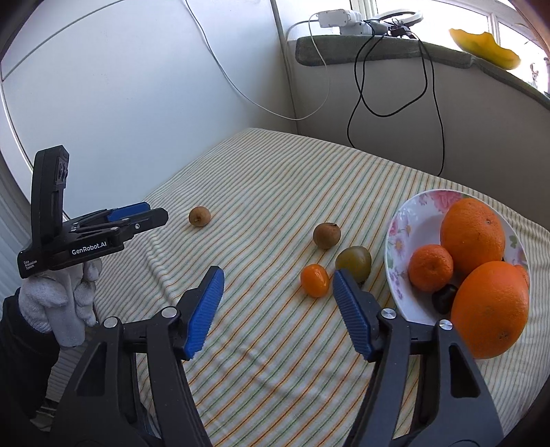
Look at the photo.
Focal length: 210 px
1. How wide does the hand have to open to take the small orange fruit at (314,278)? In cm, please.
2.4 cm
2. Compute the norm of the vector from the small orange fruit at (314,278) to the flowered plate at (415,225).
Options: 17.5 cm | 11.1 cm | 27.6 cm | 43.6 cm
11.1 cm
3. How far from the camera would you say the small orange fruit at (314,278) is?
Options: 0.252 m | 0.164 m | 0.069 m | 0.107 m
0.164 m
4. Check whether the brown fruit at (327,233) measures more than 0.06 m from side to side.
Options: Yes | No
No
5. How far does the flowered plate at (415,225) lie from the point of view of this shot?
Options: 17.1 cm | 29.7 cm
17.1 cm
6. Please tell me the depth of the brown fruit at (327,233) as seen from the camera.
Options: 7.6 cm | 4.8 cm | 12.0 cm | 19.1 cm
19.1 cm
